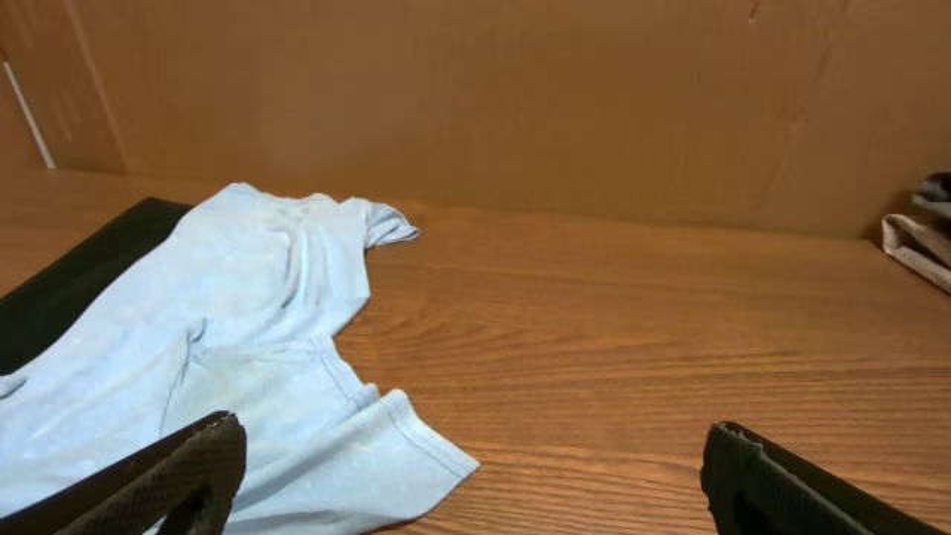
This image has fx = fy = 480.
> How far must you still advance to be level with the black garment near column 48, row 302?
24.3 centimeters
> What direction, left or right, puts the gripper in line with the black garment near column 48, row 302?
left
